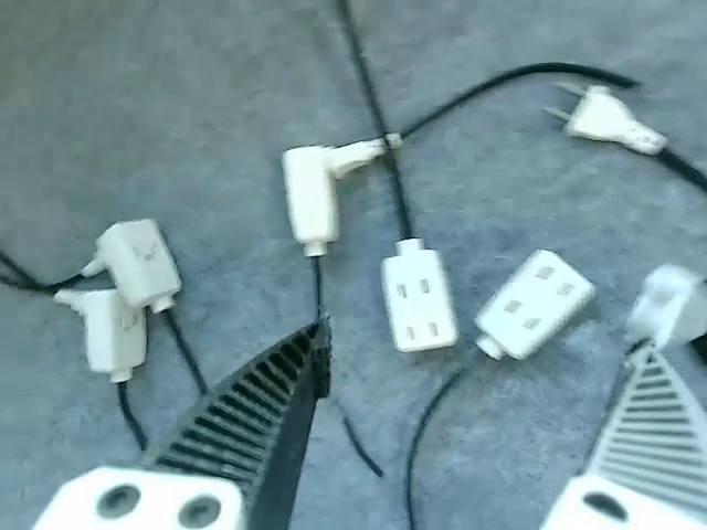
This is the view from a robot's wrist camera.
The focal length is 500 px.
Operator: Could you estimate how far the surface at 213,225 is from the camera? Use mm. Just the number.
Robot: 314
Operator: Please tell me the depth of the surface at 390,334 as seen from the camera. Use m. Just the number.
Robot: 0.278
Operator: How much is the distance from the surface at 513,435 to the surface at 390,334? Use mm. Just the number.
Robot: 81
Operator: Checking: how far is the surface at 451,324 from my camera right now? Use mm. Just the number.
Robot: 254
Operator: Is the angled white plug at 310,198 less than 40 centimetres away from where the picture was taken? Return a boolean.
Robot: true
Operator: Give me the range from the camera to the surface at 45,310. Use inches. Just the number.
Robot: 13.6
